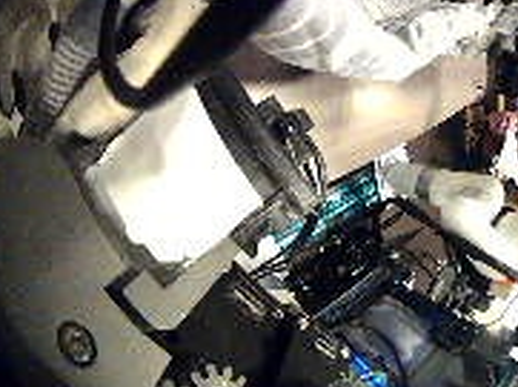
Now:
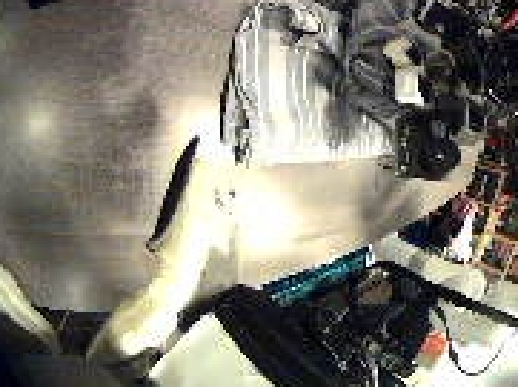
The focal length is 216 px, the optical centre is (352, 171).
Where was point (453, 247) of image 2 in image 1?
[500, 166]
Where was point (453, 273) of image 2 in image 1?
[463, 183]
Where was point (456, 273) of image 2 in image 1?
[466, 182]
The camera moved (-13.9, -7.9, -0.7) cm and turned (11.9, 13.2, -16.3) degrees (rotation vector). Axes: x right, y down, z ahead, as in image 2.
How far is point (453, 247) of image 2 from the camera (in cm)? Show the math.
Match in image 1: (500, 166)
Lens distortion: too large to triangulate
Estimated depth ≈ 162.8 cm
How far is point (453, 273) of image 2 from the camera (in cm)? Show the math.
Match in image 1: (463, 183)
Lens distortion: too large to triangulate
Estimated depth ≈ 47.7 cm
